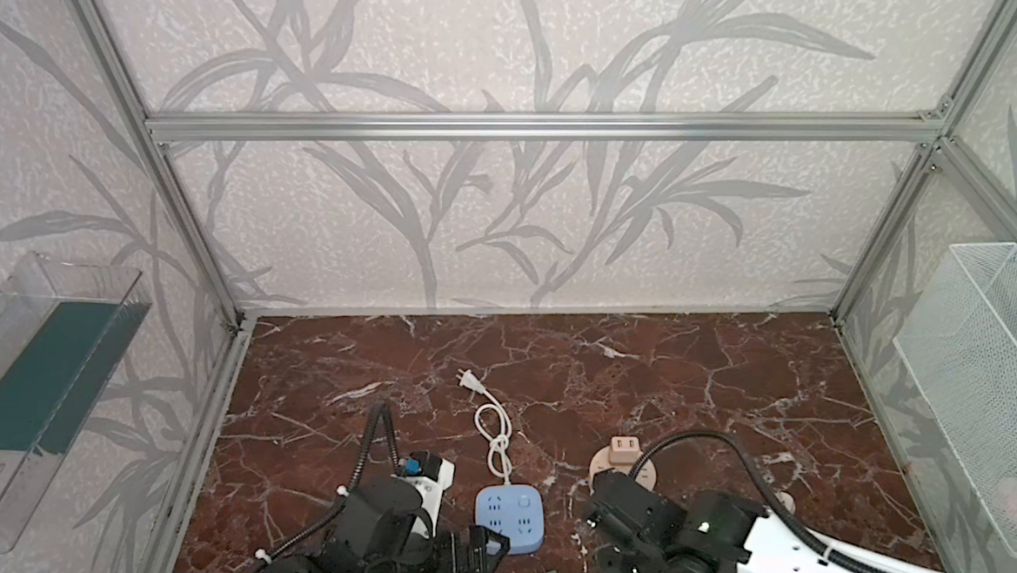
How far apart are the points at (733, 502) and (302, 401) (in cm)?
78.6
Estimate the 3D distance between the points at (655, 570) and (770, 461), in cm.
50.2
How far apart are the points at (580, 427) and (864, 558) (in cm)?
60.6
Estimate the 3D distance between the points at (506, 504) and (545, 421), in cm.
18.7
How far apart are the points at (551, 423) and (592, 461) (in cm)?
11.3
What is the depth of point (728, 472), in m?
1.017
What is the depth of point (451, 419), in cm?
108.9
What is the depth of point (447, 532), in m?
0.674
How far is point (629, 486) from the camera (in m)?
0.619
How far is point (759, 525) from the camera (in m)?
0.544
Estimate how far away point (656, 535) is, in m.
0.601
